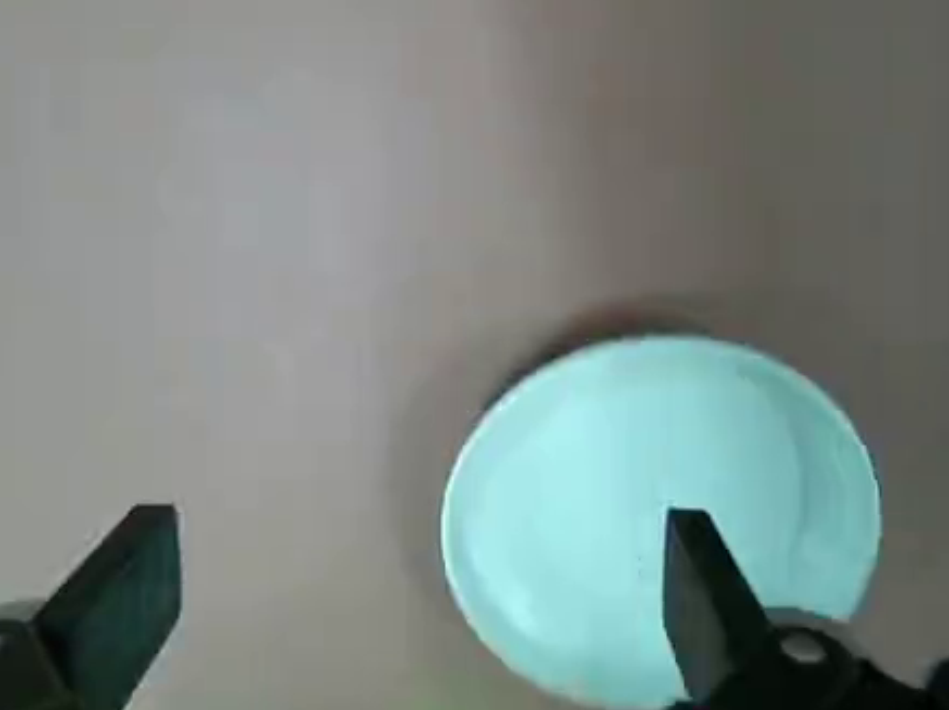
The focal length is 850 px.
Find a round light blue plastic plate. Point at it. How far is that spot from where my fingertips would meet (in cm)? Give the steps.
Where the fingertips would meet: at (426, 522), depth ~ 15.6 cm
Round light blue plastic plate: at (628, 430), depth ~ 38.1 cm
Forward = object depth - fingertip depth = 38.1 - 15.6 = 22.5 cm
Right of the fingertips ~ 8.0 cm
Down from the fingertips ~ 3.2 cm
Straight-line distance = sqrt(forward**2 + right**2 + down**2) = sqrt(22.5**2 + 8.0**2 + 3.2**2) = 24.1 cm
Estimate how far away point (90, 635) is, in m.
0.110
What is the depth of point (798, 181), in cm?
35.4
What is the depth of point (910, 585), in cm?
40.3
